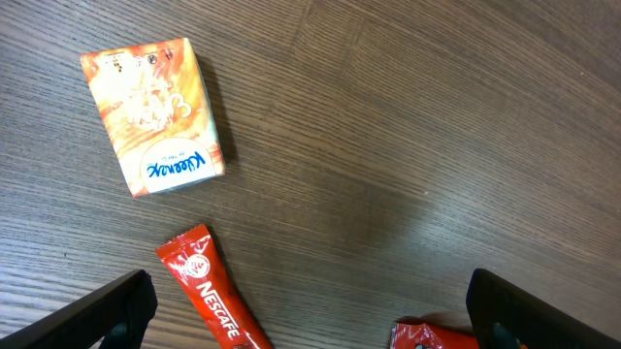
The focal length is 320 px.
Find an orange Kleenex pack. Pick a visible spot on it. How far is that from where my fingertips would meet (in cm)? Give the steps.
Where the fingertips would meet: pixel (307, 286), depth ≈ 9.5 cm
Orange Kleenex pack: pixel (143, 78), depth ≈ 15.6 cm
Ahead = object depth - fingertip depth = 15.6 - 9.5 = 6.1 cm
Right of the fingertips ≈ -8.3 cm
Down from the fingertips ≈ -8.2 cm
Straight-line distance = √(ahead² + right² + down²) = √(6.1² + (-8.3)² + (-8.2)²) = 13.2 cm
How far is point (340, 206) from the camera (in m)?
0.226
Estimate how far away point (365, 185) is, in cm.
22.9
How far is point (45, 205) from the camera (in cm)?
17.8
